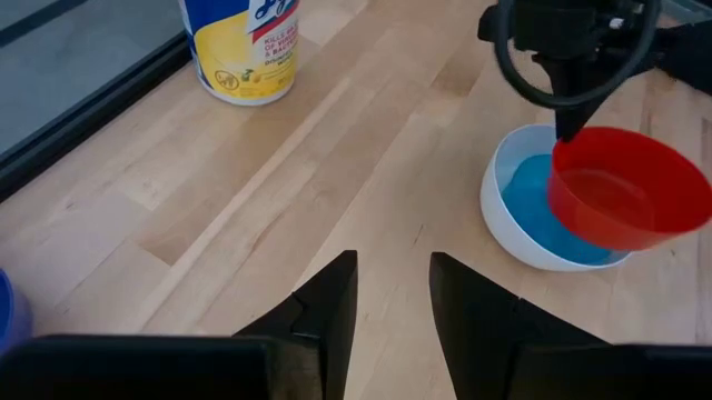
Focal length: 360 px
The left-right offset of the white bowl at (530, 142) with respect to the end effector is 170 millimetres to the right.
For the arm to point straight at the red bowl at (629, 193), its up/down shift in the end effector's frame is 46 millimetres down.
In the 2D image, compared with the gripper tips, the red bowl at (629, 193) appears higher.
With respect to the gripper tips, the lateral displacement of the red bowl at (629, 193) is 234 millimetres to the right.
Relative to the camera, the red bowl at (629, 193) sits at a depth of 324 millimetres.
